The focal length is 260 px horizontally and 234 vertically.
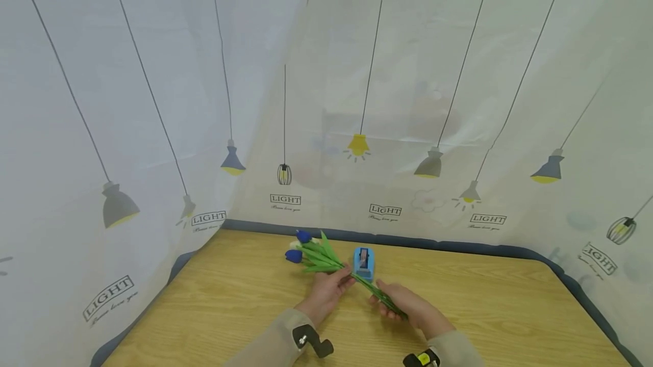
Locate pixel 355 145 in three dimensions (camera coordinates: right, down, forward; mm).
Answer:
(75, -105, 638)

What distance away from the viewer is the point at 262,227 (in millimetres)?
821

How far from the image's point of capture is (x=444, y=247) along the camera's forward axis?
0.771 metres

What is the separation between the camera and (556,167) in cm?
62.0

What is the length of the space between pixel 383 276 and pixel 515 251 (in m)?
0.414

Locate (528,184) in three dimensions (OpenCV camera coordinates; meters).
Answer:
(0.510, 0.001, 0.641)

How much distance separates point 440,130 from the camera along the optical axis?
1.941 feet

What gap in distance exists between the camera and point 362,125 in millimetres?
613

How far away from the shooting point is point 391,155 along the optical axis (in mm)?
644

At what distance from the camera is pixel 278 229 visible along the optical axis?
2.699ft

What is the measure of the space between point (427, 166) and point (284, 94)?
397 millimetres

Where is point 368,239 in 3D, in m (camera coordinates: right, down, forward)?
(0.134, 0.192, 0.798)

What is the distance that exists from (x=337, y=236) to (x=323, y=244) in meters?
0.172

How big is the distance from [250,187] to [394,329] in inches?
20.80

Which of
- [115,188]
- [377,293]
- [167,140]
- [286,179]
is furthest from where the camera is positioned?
[286,179]

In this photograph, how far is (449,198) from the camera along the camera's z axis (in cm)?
68.2

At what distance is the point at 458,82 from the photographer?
1.780 feet

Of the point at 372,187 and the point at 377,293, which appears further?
the point at 372,187

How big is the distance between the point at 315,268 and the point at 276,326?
171mm

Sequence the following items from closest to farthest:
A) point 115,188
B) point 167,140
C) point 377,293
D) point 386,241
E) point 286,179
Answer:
point 115,188 → point 167,140 → point 377,293 → point 286,179 → point 386,241

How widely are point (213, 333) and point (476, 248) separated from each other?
73.4cm

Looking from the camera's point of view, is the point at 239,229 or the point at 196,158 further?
the point at 239,229
